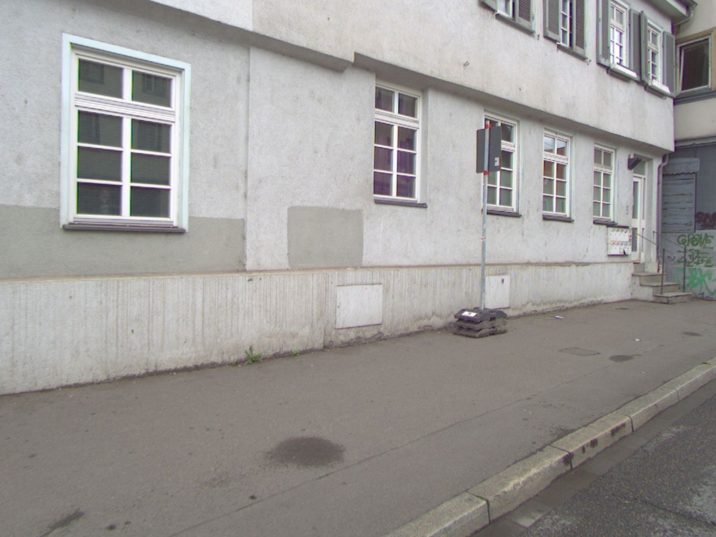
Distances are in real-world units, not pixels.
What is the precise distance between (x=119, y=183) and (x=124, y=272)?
2.75ft

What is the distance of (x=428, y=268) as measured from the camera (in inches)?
313

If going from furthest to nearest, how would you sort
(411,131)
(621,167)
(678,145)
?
(678,145) → (621,167) → (411,131)

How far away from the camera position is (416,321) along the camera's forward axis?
7767 millimetres

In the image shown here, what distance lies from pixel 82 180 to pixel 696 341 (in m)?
8.06

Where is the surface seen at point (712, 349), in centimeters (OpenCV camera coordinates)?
(455, 100, 723)

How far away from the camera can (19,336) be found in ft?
14.4

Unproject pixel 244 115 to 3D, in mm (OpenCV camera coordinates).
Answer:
(-1268, -1651, 5921)

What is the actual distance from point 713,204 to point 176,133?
1359cm

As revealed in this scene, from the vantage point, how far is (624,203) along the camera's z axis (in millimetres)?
12618

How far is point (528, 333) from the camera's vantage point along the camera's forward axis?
315 inches

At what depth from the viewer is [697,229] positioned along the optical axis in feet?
46.6

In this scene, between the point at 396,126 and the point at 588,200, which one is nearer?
the point at 396,126

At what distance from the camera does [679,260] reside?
14574mm

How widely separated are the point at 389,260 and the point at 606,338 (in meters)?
3.29

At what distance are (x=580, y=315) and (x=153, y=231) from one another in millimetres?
7718

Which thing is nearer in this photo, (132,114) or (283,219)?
(132,114)

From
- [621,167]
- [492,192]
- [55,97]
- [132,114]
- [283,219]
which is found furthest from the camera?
[621,167]

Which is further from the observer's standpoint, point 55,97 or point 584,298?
point 584,298

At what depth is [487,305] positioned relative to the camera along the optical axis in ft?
27.0

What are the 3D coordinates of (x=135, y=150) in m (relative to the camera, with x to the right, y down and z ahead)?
(-2.20, -1.12, 5.19)

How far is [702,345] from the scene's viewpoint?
7.49 metres

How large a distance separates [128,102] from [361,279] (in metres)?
3.44
